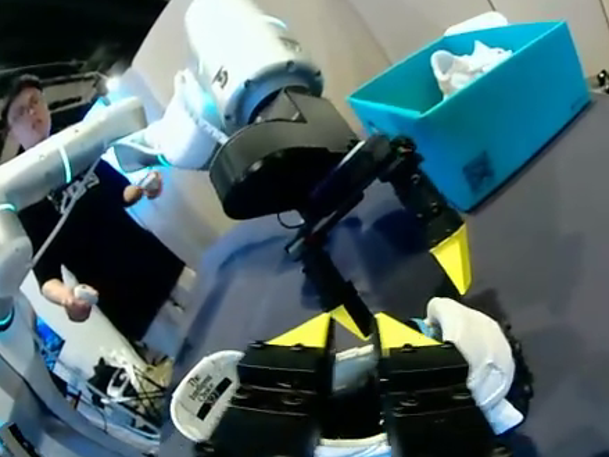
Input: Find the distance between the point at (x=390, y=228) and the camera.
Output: 41.1 centimeters
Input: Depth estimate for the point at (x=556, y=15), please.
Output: 92.5 centimeters
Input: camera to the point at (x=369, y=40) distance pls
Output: 149.1 centimeters
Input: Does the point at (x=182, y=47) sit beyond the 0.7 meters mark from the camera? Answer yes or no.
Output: Yes
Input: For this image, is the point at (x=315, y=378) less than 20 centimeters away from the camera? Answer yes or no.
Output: Yes
